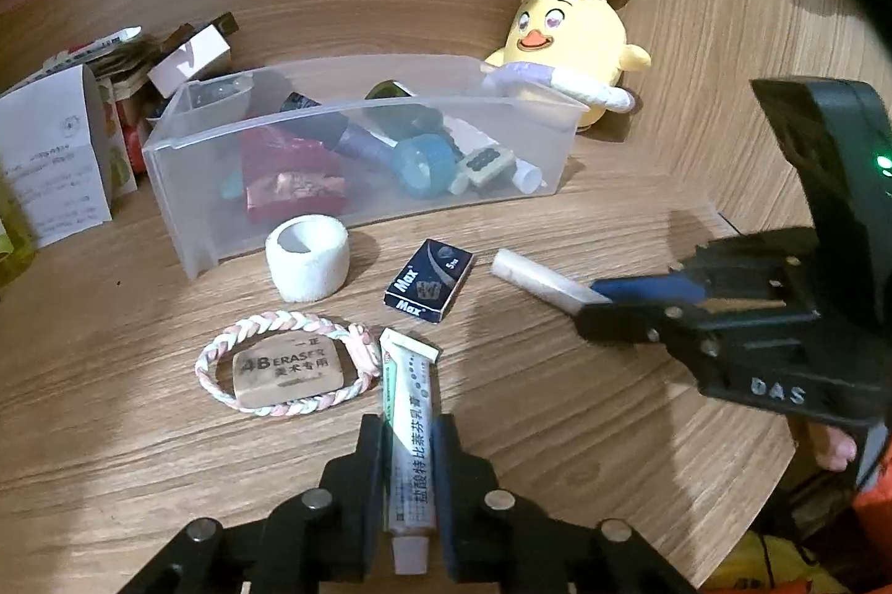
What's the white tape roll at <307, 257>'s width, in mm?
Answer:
I'd put it at 38 mm.
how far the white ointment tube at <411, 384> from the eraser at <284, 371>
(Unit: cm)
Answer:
Around 4.5 cm, point to point.
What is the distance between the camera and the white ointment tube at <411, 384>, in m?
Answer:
Looks like 0.132 m.
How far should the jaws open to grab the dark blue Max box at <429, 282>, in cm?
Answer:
About 3.0 cm.
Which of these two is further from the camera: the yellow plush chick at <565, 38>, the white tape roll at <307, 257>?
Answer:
The yellow plush chick, I'd say.
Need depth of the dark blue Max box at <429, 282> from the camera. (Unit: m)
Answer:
The camera is 0.176 m from the dark blue Max box at <429, 282>.
